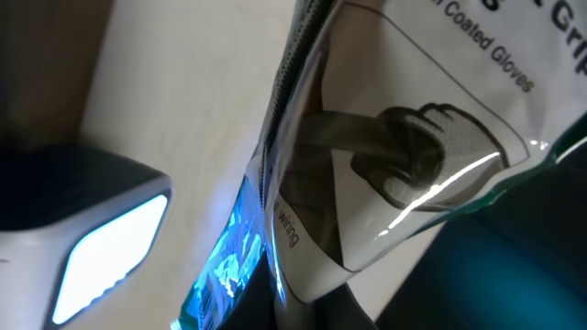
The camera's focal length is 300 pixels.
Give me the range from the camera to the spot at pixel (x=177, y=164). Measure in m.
It's about 0.265 metres away.

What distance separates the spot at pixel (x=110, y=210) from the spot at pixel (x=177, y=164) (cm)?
About 11.7 centimetres.

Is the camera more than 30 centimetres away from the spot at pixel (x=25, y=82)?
No.

